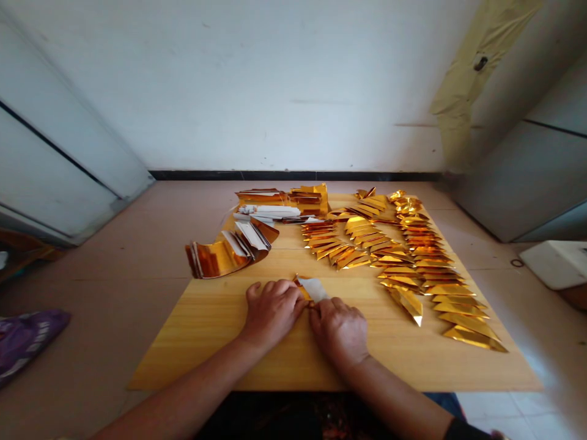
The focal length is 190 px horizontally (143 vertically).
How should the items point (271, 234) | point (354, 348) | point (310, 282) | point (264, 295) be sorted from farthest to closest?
1. point (271, 234)
2. point (310, 282)
3. point (264, 295)
4. point (354, 348)

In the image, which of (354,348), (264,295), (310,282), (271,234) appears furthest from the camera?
(271,234)

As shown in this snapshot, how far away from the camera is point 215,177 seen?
1.76 metres

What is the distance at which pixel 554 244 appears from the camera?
0.77 metres

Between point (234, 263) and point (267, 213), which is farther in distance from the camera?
point (267, 213)

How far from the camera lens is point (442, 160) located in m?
1.32

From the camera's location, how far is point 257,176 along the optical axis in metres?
1.72

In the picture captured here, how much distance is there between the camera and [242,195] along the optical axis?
60.6cm

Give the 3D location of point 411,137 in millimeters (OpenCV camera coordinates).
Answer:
(851, -790, 1260)

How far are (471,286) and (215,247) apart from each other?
566 mm

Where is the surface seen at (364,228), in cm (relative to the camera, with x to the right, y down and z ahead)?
(19.3, 3.0, 49.7)

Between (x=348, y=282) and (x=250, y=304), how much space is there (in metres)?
0.19

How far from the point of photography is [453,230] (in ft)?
3.90

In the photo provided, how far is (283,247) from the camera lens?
0.48 m

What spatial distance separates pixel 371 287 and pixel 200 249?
0.37 meters

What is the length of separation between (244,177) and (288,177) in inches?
14.89

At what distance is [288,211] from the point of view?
0.50 m

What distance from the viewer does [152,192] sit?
1.74 metres

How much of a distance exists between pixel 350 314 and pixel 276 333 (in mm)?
116

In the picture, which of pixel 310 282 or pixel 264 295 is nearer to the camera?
pixel 264 295

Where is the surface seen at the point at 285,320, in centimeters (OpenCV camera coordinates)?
(-1.0, 20.7, 30.7)

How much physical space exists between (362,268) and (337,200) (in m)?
0.32

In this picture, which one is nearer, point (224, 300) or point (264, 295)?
point (264, 295)
